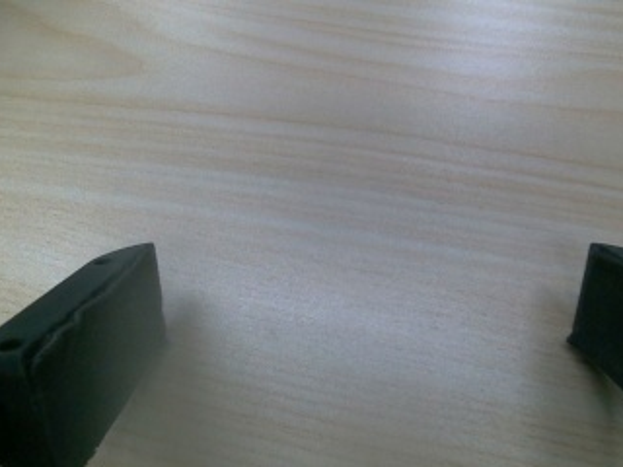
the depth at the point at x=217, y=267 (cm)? 12.0cm.
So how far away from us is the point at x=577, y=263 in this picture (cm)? 11.6cm.
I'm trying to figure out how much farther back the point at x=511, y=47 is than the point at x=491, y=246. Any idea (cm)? 3.3cm.
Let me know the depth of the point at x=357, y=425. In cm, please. 10.1cm.
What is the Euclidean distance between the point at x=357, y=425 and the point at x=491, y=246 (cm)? 6.1cm.
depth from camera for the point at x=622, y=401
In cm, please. 9.8cm.
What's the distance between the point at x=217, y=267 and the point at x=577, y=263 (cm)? 10.1cm.
